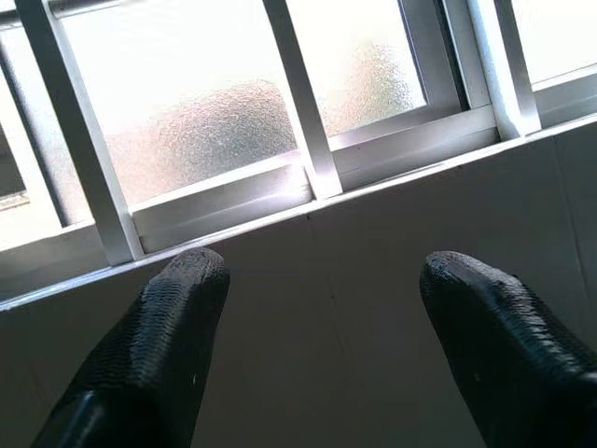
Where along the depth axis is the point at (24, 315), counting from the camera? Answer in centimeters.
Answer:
From the lens, the point at (24, 315) is about 24.4 centimeters away.
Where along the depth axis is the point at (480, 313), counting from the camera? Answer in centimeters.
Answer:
From the lens, the point at (480, 313) is about 7.2 centimeters away.
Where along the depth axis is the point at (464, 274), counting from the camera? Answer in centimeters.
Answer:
From the lens, the point at (464, 274) is about 8.2 centimeters away.
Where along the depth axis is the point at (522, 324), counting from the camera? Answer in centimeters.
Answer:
From the lens, the point at (522, 324) is about 6.5 centimeters away.
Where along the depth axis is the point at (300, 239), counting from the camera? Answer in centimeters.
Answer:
From the lens, the point at (300, 239) is about 26.2 centimeters away.
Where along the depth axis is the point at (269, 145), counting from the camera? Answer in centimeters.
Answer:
From the lens, the point at (269, 145) is about 36.7 centimeters away.
